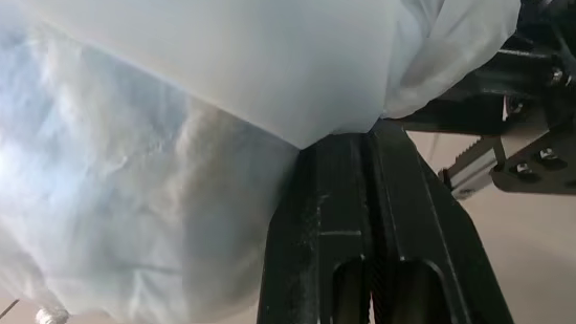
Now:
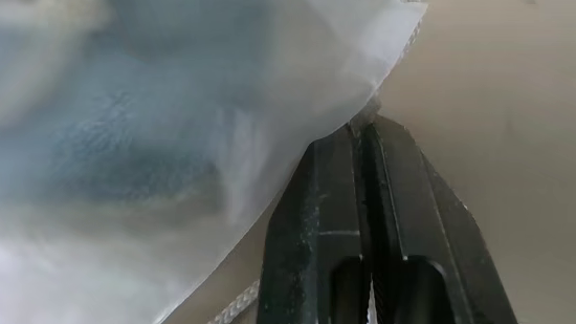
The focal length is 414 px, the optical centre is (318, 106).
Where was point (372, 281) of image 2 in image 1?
on the gripper
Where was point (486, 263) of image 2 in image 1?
on the gripper
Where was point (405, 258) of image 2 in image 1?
on the gripper
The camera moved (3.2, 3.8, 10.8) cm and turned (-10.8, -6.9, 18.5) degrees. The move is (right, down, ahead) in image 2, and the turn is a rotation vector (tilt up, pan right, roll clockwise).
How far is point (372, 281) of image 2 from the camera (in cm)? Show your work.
Match in image 1: it moves with the camera, so can't triangulate
Estimated depth ≈ 6.2 cm
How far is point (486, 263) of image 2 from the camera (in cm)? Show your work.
Match in image 1: it moves with the camera, so can't triangulate
Estimated depth ≈ 5.7 cm
